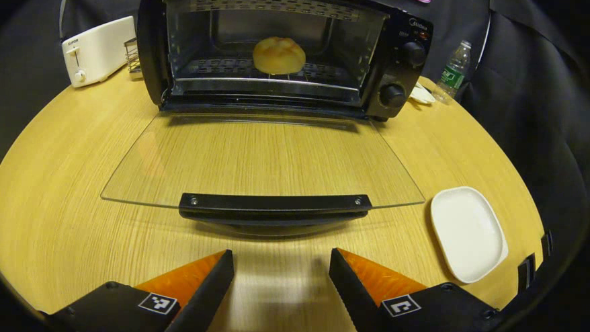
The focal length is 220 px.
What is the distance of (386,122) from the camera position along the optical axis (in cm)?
30.0

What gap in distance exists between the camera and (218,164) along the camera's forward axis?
0.194m

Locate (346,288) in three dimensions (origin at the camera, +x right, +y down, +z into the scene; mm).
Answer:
(30, 81, 104)

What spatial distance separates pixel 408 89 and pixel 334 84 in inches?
3.65

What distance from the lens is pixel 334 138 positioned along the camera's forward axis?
0.247 metres

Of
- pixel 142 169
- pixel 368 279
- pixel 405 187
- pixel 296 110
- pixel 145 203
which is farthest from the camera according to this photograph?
pixel 296 110

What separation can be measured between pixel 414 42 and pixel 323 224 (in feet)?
0.735

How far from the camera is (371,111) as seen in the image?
0.248 meters

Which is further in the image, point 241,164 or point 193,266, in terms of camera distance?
point 241,164

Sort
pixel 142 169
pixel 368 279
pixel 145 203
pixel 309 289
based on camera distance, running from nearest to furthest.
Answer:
pixel 368 279 < pixel 309 289 < pixel 145 203 < pixel 142 169

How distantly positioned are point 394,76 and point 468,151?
0.755ft

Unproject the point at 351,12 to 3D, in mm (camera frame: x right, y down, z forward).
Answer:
(60, -179, 161)

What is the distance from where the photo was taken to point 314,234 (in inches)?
6.35

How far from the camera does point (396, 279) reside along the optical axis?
3.69 inches

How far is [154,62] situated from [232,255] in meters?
0.224

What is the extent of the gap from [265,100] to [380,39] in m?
0.153

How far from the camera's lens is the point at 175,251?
12.9cm

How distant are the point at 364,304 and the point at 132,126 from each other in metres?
0.309

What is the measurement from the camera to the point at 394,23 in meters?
0.155

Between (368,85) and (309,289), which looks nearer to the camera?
(309,289)

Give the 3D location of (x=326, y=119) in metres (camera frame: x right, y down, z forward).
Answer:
(0.040, -0.068, 0.267)

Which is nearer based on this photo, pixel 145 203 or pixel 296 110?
pixel 145 203

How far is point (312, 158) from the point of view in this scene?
0.219 metres
